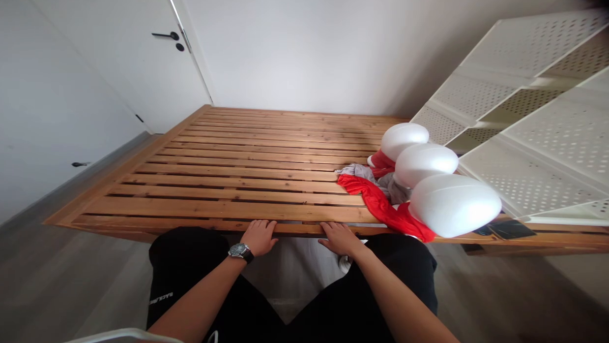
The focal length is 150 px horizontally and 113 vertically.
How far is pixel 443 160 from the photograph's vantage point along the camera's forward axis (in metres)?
0.553

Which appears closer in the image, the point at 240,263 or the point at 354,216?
the point at 240,263

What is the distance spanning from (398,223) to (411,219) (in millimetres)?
46

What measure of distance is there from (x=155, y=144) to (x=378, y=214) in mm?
1249

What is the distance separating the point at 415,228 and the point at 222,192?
72.0 cm

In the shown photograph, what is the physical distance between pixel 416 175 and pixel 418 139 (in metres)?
0.216

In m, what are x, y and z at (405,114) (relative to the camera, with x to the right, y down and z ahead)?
(0.940, -0.716, 1.535)

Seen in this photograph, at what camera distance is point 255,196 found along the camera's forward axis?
61.3cm

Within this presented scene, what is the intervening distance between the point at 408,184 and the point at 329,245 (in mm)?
437

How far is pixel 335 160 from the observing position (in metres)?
0.862

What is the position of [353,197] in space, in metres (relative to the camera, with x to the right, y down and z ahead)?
(0.204, 0.147, 0.675)

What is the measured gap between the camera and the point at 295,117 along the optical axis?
122.8 cm

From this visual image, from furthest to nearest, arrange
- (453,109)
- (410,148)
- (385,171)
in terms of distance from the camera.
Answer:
(453,109), (385,171), (410,148)

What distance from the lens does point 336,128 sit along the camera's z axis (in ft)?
3.823

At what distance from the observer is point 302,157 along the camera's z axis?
850 millimetres

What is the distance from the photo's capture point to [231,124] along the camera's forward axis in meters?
1.057

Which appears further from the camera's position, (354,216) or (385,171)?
(385,171)

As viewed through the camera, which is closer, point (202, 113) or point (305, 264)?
point (305, 264)

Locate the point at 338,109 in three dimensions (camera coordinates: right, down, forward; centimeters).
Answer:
(29.9, -74.1, 141.8)

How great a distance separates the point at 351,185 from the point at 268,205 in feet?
1.250

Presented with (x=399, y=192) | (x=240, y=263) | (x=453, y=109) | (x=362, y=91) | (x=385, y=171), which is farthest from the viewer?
(x=362, y=91)

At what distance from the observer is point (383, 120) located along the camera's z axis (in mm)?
1380

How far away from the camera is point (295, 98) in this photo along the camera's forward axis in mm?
1348
